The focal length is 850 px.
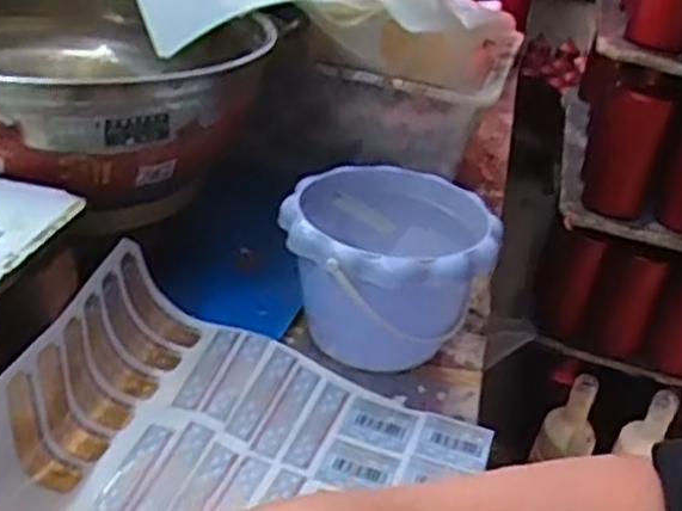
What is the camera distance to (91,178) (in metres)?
0.572

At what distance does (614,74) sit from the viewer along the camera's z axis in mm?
1176

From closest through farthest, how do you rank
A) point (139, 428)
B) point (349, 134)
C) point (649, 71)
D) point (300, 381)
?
point (139, 428), point (300, 381), point (349, 134), point (649, 71)

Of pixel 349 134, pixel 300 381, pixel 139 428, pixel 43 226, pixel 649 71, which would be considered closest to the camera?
pixel 43 226

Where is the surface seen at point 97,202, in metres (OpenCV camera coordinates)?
(-0.171, -0.037, 0.594)

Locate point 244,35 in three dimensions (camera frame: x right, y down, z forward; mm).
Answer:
(-85, -193, 742)

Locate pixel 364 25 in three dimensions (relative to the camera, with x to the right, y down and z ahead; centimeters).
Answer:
(2.2, -20.9, 77.2)

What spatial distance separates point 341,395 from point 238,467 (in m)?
0.101

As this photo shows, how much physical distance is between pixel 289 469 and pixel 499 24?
67.5 cm

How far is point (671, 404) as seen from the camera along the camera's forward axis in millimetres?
1146

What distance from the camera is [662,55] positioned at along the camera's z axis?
3.545ft

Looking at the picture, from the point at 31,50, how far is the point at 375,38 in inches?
12.16

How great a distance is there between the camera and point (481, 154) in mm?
1071

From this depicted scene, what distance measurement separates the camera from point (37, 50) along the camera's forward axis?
75.3 centimetres

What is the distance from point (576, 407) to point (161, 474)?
78.9 cm

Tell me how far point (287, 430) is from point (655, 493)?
0.981 feet

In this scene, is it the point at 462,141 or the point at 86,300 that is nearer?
the point at 86,300

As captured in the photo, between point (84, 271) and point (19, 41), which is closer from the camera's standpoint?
point (84, 271)

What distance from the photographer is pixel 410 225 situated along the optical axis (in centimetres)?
68.7

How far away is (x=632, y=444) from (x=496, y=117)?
0.491m

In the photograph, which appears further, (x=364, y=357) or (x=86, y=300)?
(x=364, y=357)

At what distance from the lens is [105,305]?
1.899 feet

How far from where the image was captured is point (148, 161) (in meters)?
0.580
